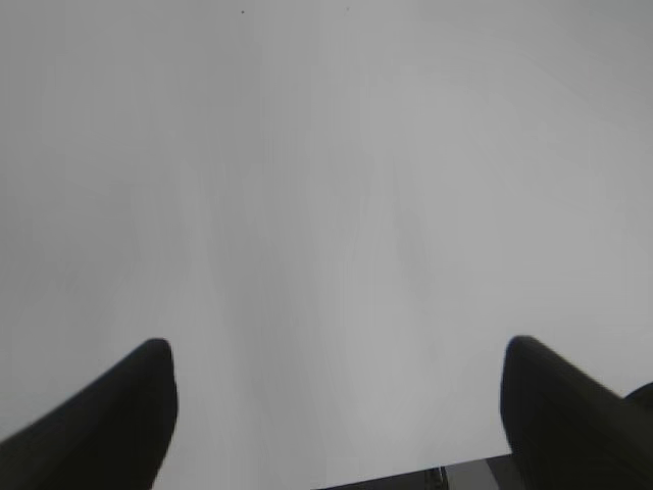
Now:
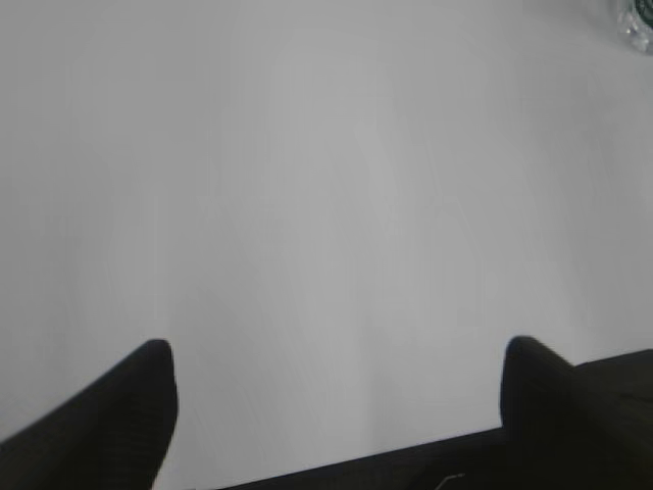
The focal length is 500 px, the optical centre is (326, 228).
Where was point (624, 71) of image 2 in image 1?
out of view
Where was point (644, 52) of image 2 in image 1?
out of view
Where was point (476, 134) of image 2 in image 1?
[559, 94]
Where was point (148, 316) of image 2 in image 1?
[186, 334]
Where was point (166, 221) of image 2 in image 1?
[187, 225]
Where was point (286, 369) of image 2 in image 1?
[334, 388]
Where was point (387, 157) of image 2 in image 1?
[441, 134]
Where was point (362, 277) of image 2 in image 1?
[412, 288]
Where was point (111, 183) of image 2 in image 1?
[118, 180]
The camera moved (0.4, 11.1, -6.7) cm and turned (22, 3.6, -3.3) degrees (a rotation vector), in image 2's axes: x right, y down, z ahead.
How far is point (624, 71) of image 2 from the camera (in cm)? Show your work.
In image 1: out of view, so can't triangulate
Depth ~ 37.0 cm
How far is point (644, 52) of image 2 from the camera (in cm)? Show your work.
In image 1: out of view, so can't triangulate
Depth ~ 37.5 cm
